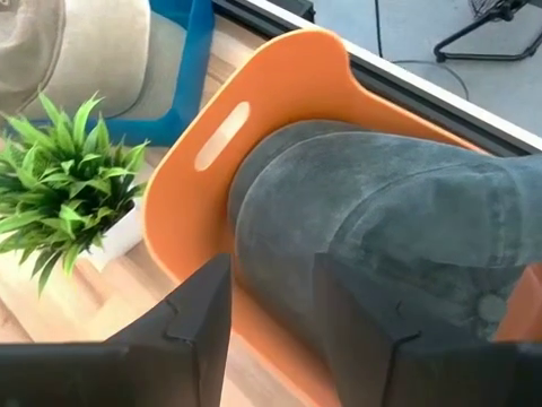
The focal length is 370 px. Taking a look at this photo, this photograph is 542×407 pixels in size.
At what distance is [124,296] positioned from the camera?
340 mm

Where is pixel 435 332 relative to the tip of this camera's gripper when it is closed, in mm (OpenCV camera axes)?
(26, 3, -45)

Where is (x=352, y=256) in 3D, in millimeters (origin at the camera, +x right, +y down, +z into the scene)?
(45, 30, 210)

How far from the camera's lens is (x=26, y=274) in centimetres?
36.3

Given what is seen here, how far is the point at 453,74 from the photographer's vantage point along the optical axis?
4.289 feet

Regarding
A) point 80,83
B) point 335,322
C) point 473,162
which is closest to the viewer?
point 335,322

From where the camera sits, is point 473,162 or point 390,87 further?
point 390,87

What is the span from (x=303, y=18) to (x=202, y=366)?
0.40 m

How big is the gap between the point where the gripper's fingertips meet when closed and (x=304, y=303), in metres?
0.13

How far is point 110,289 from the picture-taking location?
0.34 meters

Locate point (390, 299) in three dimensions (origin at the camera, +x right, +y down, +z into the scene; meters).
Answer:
(0.024, 0.020, 0.077)

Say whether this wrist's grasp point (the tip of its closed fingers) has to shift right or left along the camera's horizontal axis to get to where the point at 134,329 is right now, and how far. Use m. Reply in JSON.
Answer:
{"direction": "left", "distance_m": 0.025}

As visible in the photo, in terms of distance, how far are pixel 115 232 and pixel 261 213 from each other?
0.415 feet

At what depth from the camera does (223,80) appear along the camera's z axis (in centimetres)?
38.8

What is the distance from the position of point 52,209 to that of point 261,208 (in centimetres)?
13.9

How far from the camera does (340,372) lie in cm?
8.7

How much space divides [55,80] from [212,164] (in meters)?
0.20

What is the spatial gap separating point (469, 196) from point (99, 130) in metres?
0.23

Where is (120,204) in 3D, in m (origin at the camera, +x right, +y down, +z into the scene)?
(-0.115, 0.000, 0.270)

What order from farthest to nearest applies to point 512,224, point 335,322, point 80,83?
point 80,83 > point 512,224 > point 335,322

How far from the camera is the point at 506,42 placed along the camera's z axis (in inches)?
51.89

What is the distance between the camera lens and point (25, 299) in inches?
13.97

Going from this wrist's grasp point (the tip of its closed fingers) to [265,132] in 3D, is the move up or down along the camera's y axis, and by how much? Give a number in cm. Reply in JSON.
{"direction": "up", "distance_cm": 7.2}

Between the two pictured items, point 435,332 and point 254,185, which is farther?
point 254,185

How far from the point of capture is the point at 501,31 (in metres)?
1.33

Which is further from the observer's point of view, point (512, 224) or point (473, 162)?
point (473, 162)
